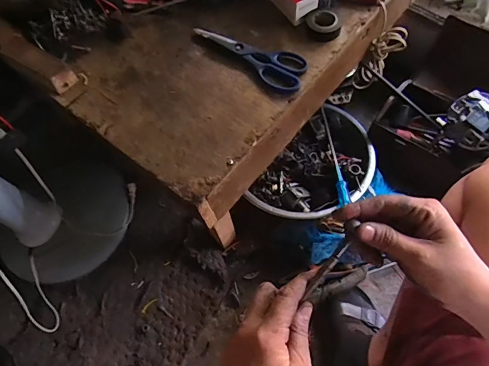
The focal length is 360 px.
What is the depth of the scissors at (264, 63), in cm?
58.0
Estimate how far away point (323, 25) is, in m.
0.58
